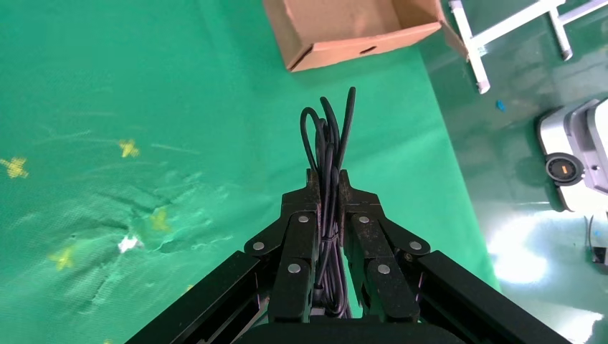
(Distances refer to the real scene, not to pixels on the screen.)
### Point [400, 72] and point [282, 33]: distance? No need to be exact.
16 cm

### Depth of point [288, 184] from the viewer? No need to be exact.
29 cm

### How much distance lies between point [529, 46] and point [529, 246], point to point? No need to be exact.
129 cm

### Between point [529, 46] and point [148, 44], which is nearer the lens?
point [148, 44]

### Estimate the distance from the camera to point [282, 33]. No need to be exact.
29 cm

